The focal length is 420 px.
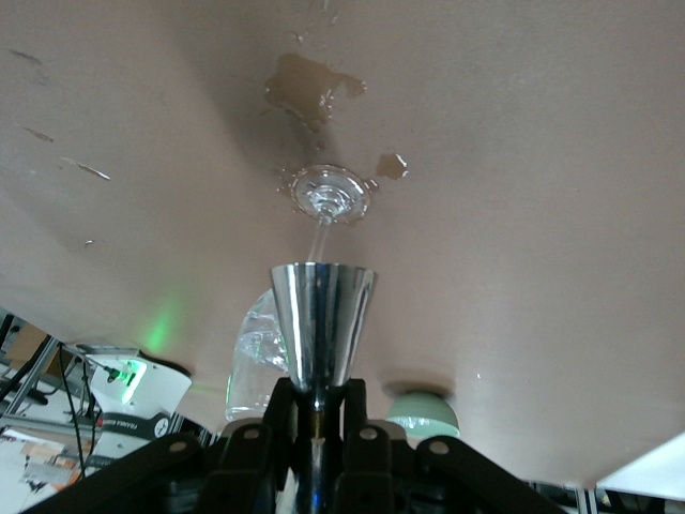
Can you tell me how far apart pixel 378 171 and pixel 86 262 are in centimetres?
43.4

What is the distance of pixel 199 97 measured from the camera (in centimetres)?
30.1

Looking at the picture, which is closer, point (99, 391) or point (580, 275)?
point (580, 275)

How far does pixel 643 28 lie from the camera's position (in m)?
0.219

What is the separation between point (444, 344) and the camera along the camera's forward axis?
0.570 metres

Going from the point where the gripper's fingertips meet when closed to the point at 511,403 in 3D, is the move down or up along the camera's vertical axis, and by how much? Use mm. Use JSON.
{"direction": "down", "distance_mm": 184}

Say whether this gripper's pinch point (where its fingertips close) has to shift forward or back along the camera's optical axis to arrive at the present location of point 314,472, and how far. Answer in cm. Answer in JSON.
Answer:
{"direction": "back", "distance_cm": 3.3}

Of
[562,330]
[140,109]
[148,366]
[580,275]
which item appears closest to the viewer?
[140,109]

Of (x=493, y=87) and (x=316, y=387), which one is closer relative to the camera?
(x=316, y=387)

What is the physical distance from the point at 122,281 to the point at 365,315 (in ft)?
1.728

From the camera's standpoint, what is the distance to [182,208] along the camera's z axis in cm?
41.5

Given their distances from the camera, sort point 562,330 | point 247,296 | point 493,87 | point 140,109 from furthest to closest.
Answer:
point 247,296 → point 562,330 → point 140,109 → point 493,87

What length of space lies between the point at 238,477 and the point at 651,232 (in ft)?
1.228

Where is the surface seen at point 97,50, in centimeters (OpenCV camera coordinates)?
(-17.1, -14.5, 28.3)

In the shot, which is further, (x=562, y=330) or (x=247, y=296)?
(x=247, y=296)

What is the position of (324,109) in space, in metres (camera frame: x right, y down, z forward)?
(-0.015, -0.107, 0.292)

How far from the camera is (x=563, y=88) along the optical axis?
252 mm

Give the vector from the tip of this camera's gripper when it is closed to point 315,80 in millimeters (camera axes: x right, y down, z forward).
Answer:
(-10, -183, 111)

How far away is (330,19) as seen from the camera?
9.50 inches

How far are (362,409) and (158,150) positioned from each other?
307 mm

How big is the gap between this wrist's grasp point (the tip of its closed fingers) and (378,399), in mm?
697

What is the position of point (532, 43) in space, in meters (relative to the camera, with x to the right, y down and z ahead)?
(0.106, -0.124, 0.234)

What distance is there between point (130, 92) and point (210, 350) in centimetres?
53.0

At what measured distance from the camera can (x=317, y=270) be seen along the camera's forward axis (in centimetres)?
14.1

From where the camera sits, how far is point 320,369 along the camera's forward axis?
0.460 feet

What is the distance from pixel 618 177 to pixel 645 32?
4.16 inches

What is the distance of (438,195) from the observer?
0.342 metres
